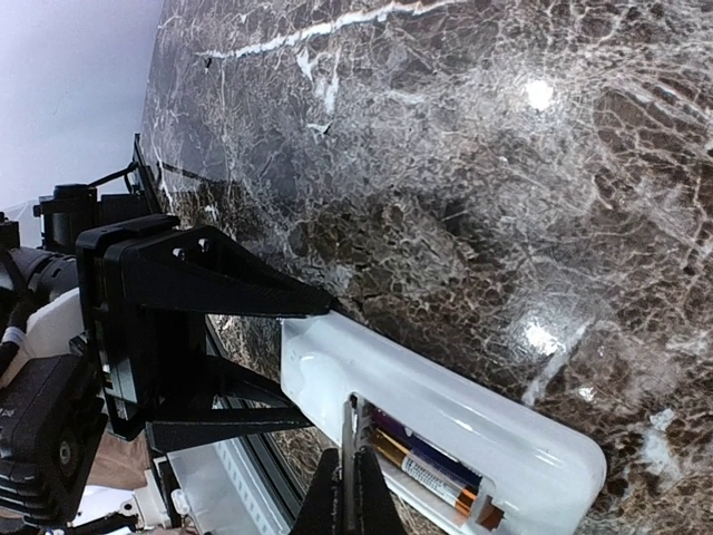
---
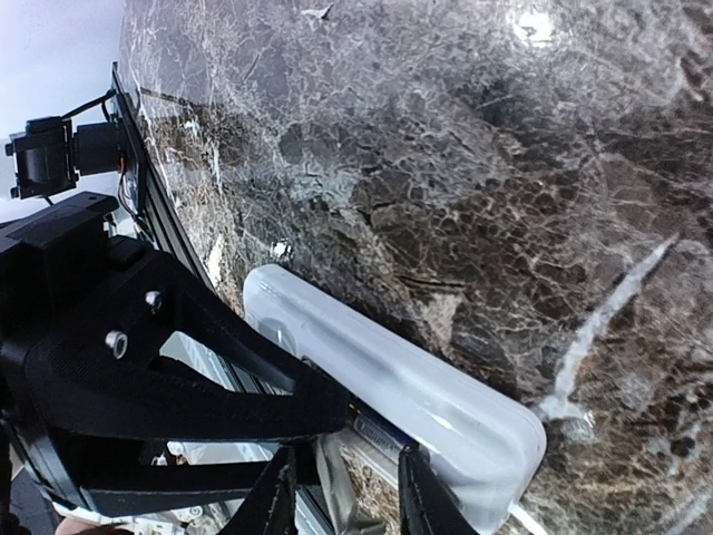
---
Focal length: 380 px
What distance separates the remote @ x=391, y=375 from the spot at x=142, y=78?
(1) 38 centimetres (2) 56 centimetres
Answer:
1
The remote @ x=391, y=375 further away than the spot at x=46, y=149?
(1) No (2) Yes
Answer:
1
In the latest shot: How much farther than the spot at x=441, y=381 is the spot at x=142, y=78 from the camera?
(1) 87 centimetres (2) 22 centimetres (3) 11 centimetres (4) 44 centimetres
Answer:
2
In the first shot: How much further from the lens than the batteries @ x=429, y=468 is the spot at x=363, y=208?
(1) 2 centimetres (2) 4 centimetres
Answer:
2
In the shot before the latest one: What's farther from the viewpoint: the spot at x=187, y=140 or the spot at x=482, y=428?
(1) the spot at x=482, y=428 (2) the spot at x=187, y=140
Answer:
2
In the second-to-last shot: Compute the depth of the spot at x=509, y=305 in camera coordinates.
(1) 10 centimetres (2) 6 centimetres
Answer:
1
